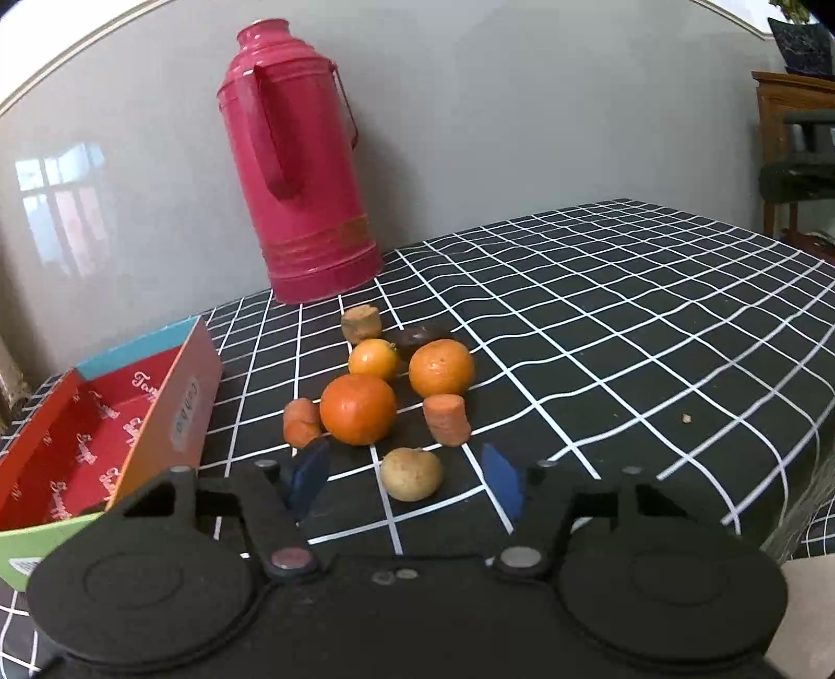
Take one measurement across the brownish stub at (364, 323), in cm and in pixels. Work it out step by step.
Physical size ≈ 3.3 cm
Edge pixels: (342, 329), (381, 319)
Size in the image = √((381 − 342)² + (329 − 319)²) = 40 px
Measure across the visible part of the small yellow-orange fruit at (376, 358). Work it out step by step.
Physical size ≈ 3.2 cm
Edge pixels: (351, 353), (399, 363)
Size in the image = √((399 − 351)² + (363 − 353)²) = 49 px
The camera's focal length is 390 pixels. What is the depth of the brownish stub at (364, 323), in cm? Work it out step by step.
Depth = focal length × physical size ÷ size in the image = 390 × 3.3 ÷ 40 = 32.2 cm
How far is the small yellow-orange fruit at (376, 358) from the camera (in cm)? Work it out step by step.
Depth = focal length × physical size ÷ size in the image = 390 × 3.2 ÷ 49 = 25.5 cm
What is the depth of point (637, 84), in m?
0.527
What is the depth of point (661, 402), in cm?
18.1
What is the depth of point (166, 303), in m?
0.521
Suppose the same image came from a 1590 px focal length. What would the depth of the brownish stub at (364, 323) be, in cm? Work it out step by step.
Depth = focal length × physical size ÷ size in the image = 1590 × 3.3 ÷ 40 = 131.2 cm
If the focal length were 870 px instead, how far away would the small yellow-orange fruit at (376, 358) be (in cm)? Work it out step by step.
Depth = focal length × physical size ÷ size in the image = 870 × 3.2 ÷ 49 = 56.8 cm
